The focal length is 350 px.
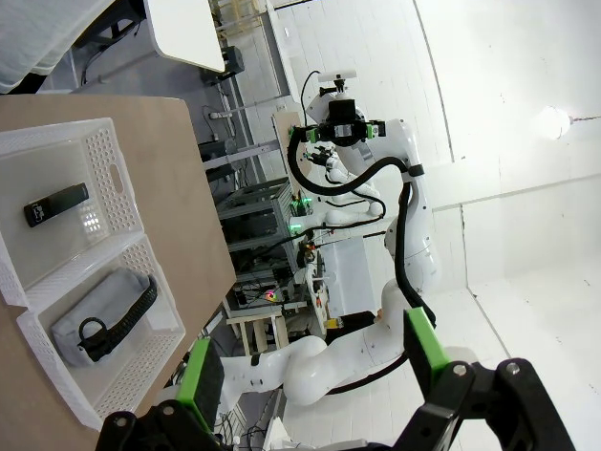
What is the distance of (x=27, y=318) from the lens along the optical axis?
12.68 inches

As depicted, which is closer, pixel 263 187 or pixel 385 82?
pixel 263 187

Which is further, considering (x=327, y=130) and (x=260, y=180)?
(x=260, y=180)

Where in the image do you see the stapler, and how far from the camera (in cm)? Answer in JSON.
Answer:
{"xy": [54, 203], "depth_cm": 40.9}

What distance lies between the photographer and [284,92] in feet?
11.03

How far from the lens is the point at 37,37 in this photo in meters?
0.35

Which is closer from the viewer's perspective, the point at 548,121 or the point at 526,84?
the point at 548,121

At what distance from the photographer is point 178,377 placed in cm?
84.1

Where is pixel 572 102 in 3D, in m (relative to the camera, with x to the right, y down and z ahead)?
(3.445, -1.578, 3.226)

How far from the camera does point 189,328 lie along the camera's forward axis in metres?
0.78

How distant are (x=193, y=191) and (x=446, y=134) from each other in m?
3.62

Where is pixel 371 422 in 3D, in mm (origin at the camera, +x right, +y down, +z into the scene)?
(610, 1698, 2619)

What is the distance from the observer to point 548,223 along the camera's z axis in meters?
3.78

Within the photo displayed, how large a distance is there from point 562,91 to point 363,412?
14.268ft

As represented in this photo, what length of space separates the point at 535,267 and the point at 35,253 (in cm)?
512.0

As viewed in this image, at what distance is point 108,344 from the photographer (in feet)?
1.32

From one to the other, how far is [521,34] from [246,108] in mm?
3537

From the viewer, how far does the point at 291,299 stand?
3021 mm
